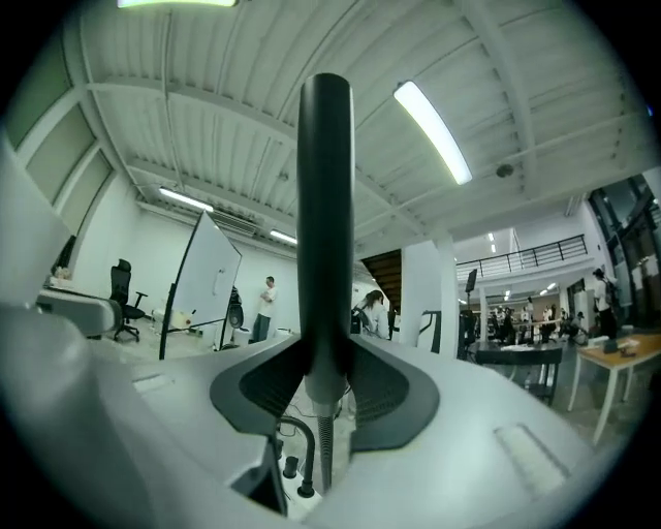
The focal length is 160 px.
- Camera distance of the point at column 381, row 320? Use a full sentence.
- The camera is separated from the point at column 381, row 320 by 1393 mm.
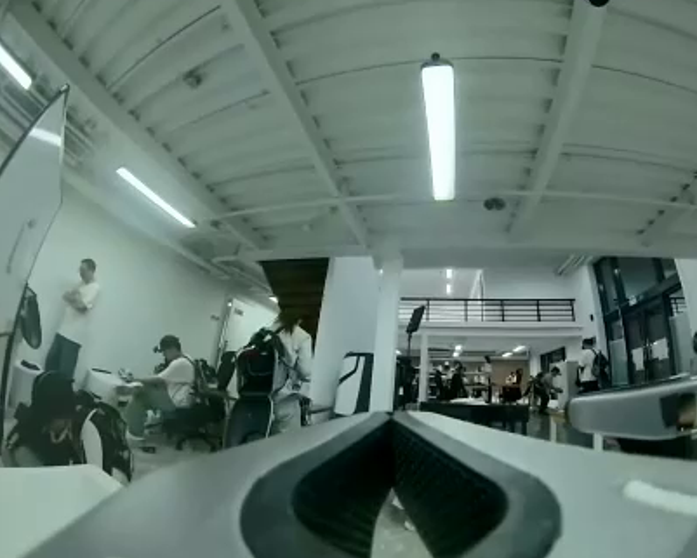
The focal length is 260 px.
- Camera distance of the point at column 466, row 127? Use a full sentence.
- The camera is separated from the point at column 466, row 127 by 1701 mm.
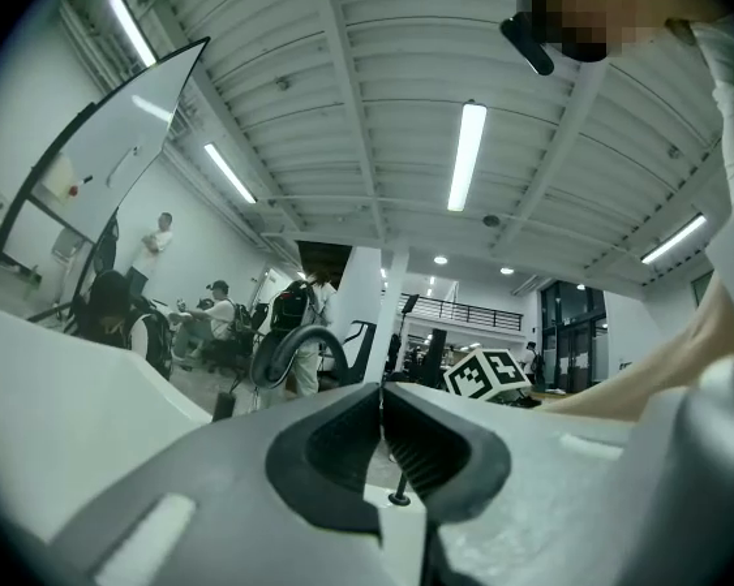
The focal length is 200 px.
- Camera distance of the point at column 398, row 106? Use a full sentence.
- The camera is separated from the point at column 398, row 106 by 1322 mm.
